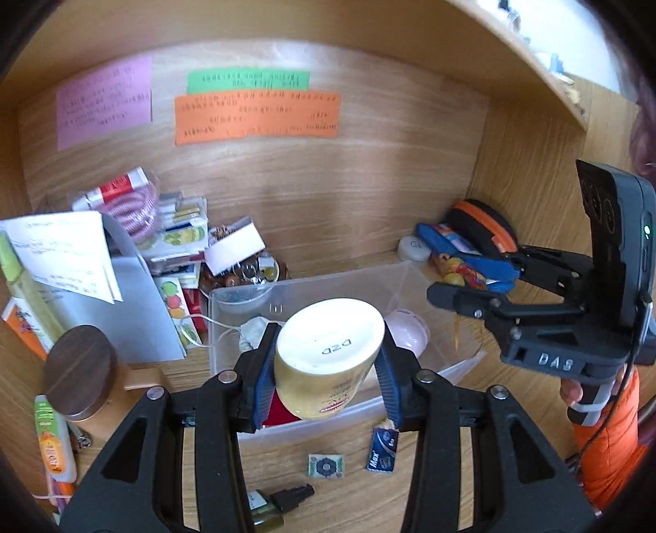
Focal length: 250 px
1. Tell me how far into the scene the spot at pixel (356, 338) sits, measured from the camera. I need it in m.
The spot at pixel (356, 338) has a depth from the camera of 0.090 m.
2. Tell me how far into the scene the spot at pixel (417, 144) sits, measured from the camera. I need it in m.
From where the picture was taken, the spot at pixel (417, 144) is about 0.362 m away.
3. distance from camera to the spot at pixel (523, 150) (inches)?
The spot at pixel (523, 150) appears at a camera distance of 12.3 in.
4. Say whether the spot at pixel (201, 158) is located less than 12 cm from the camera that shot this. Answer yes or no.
no
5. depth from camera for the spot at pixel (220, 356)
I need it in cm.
The spot at pixel (220, 356) sits 20.2 cm from the camera.
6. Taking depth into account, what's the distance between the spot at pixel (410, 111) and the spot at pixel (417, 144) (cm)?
The straight-line distance between the spot at pixel (410, 111) and the spot at pixel (417, 144) is 5.9 cm.
